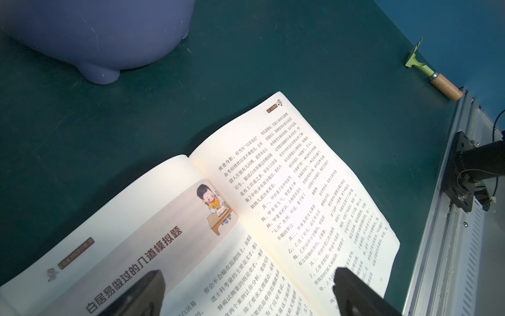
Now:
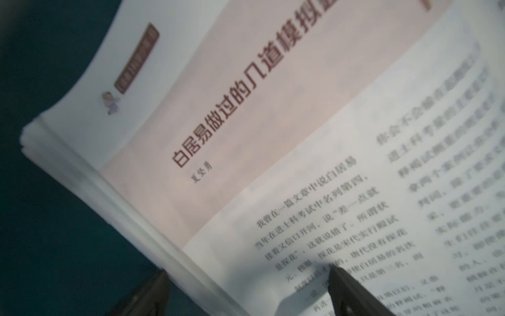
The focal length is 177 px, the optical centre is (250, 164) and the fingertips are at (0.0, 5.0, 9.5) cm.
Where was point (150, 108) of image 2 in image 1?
[79, 275]
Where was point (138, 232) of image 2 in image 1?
out of view
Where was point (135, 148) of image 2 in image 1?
[61, 301]
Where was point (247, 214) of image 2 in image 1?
out of view
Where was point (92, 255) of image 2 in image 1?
out of view
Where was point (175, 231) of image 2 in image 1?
out of view
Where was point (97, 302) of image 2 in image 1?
out of view
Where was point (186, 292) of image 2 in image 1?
out of view
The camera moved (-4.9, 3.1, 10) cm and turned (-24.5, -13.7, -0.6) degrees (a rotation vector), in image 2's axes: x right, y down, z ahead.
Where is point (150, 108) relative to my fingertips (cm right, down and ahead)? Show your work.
In image 1: (79, 275)
Lens distortion: small, but non-square pixels can throw off triangulation
Estimated depth ≈ 7.5 cm
Right of the camera ≈ -4.2 cm
Down from the camera ≈ -2.2 cm
From the fingertips = (right, down, depth) - fingertips = (-4.2, -2.2, 7.5) - (0.0, 5.0, 9.5) = (-4.2, -7.2, -2.0) cm
Would closing now pinch that exact spot? no
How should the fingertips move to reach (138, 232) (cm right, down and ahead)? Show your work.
In image 1: out of view, so can't triangulate
Estimated depth ≈ 9.1 cm
Right of the camera ≈ -5.7 cm
Down from the camera ≈ 3.2 cm
From the fingertips = (right, down, depth) - fingertips = (-5.7, 3.2, 9.1) - (0.0, 5.0, 9.5) = (-5.7, -1.8, -0.4) cm
Would closing now pinch that exact spot? no
